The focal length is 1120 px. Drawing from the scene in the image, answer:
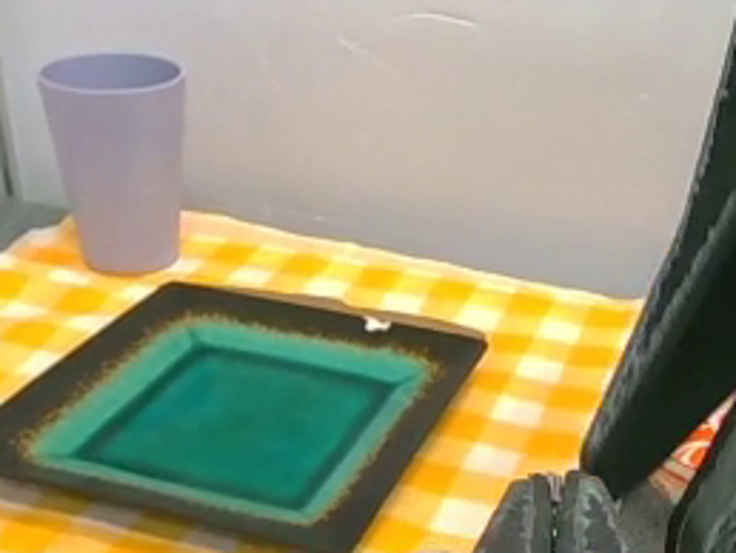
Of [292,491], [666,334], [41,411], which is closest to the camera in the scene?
[666,334]

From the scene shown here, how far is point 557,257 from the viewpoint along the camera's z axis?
78.6cm

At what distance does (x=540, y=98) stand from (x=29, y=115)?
40.1cm

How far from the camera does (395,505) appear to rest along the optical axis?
1.785ft

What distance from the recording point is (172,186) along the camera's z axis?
76.7 centimetres

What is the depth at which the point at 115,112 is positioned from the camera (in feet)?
2.35

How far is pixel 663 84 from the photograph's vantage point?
709mm

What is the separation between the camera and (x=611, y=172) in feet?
2.45

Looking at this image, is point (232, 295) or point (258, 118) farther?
point (258, 118)

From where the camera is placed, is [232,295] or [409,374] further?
[232,295]

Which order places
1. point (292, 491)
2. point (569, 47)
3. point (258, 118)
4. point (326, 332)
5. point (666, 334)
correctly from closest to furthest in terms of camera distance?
point (666, 334)
point (292, 491)
point (326, 332)
point (569, 47)
point (258, 118)

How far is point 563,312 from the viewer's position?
72.1 centimetres

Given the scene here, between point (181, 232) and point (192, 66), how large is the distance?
0.425 feet

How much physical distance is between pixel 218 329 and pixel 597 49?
29.5cm

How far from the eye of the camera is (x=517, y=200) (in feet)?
2.56

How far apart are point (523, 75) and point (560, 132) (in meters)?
0.04

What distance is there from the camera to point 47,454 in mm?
566

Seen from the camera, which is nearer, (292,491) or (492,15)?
(292,491)

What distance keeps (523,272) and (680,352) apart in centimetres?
64.8

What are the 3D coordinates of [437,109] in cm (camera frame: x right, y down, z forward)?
(5.0, -11.3, 78.1)

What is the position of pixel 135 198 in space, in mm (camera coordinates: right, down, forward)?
(-143, -48, 750)

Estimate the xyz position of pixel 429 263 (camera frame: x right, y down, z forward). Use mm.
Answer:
(44, -8, 789)

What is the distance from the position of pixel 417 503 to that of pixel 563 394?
130 mm
